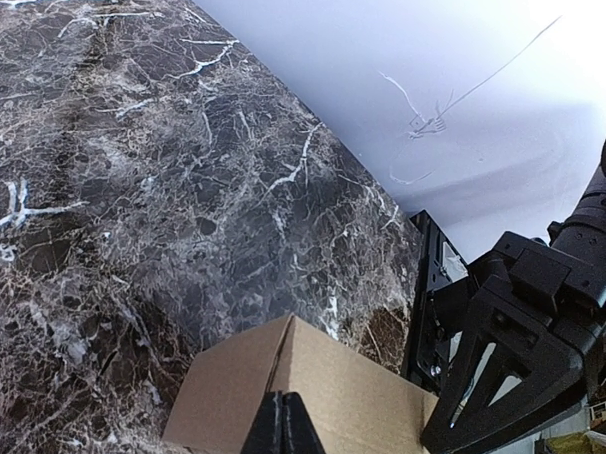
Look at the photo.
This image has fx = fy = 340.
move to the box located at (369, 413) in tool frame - right: 0.034 m, down: 0.031 m, forward: 0.017 m
